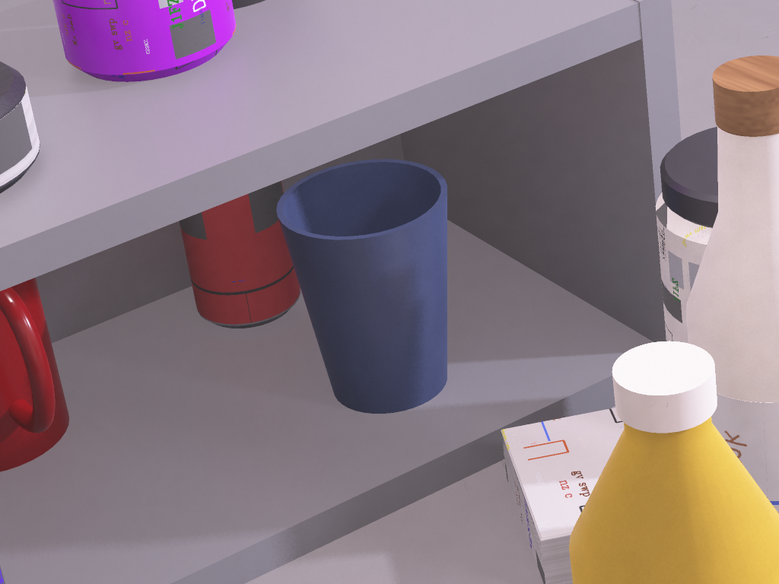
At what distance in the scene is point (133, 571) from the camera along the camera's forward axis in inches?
35.66

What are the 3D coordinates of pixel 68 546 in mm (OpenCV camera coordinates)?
(-138, 109, 928)

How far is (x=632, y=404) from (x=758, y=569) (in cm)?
6.5

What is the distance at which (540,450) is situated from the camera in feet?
3.03

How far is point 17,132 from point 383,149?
0.35 meters

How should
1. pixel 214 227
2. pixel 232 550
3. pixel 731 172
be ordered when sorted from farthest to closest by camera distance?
1. pixel 214 227
2. pixel 232 550
3. pixel 731 172

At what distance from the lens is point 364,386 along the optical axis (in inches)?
38.56

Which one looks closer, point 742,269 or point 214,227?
point 742,269

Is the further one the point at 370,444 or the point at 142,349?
the point at 142,349

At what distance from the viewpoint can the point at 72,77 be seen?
92.9cm

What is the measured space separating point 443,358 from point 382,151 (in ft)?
0.64

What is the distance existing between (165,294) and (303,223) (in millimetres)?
150

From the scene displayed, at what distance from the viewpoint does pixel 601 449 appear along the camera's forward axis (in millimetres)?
919

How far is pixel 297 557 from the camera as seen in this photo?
927mm

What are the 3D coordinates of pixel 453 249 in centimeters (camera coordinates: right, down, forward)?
(3.3, -2.2, 111.5)

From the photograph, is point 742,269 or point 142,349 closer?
point 742,269

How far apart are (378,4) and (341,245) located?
0.11 meters

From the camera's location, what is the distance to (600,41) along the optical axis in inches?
36.01

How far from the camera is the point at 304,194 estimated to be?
0.99 metres

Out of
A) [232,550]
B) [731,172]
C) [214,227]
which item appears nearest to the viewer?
[731,172]

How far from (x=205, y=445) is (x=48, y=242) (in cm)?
20.4

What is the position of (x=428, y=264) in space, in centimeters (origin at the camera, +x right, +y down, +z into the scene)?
(1.7, -1.2, 95.3)

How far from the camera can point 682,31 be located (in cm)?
136.2
